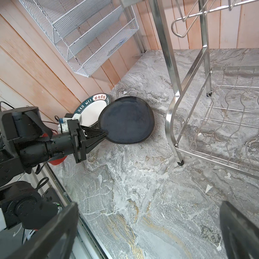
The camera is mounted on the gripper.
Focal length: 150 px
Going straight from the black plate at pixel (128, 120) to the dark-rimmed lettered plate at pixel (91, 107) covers 28.8 cm.
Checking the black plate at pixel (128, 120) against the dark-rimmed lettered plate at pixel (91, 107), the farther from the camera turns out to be the dark-rimmed lettered plate.
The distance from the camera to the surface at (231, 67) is 42.6 cm.
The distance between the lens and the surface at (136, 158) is 42.2 cm.
